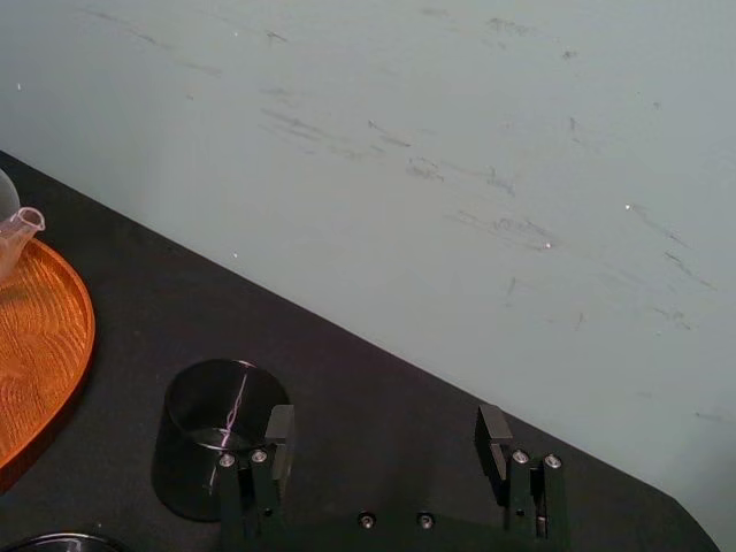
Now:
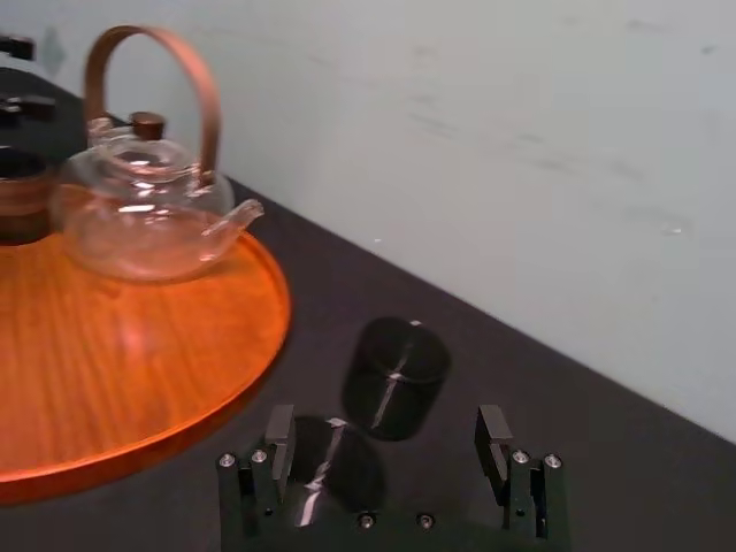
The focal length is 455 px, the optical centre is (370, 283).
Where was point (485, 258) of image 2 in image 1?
[353, 274]
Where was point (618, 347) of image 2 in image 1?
[492, 369]
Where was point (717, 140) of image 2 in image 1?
[579, 152]
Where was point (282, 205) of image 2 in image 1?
[116, 211]
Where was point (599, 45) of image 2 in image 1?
[462, 41]
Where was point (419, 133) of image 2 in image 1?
[273, 131]
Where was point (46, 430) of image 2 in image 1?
out of view
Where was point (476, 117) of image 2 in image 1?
[336, 115]
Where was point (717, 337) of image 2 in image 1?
[585, 355]
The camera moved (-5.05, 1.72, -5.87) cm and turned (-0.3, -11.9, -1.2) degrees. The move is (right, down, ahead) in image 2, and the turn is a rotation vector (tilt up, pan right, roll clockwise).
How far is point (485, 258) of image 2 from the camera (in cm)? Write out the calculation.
Same point in image 1: (353, 274)
Lens distortion: small
Without the rotation = (353, 274) rotated by (0.3, 11.9, 1.2) degrees = (448, 272)
Disparity in x = 448 - 485 = -37 px
Pixels from centre = 448 - 370 = 78 px
Depth = (focal length * move right - pixels from centre * move ahead) / disparity = (455 * (-5.05) - 78 * (-5.87)) / (-37) = (-2297.75 - (-457.86)) / (-37) = -1839.89 / (-37) = 49.7 cm
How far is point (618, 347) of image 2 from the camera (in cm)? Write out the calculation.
Same point in image 1: (492, 369)
Lens distortion: small
Without the rotation = (492, 369) rotated by (0.3, 11.9, 1.2) degrees = (599, 377)
Disparity in y = 377 - 347 = 30 px
Pixels from centre = 377 - 283 = 94 px
Depth = (focal length * move down - pixels from centre * move ahead) / disparity = (455 * 1.72 - 94 * (-5.87)) / 30 = (782.6 - (-551.78)) / 30 = 1334.38 / 30 = 44.5 cm
